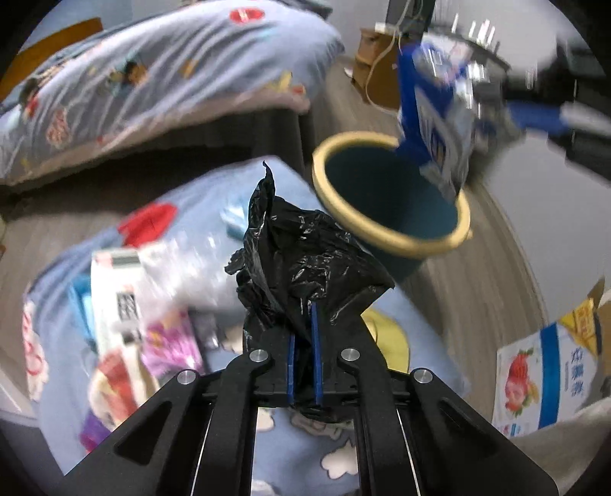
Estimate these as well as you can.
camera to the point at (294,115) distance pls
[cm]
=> around 44.6 centimetres
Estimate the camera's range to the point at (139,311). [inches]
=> around 7.1 inches
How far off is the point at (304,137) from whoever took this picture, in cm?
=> around 51.8 centimetres
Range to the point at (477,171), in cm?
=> around 78.3 centimetres
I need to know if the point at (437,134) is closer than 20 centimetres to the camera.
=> yes
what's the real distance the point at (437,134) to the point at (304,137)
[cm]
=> around 44.5 centimetres
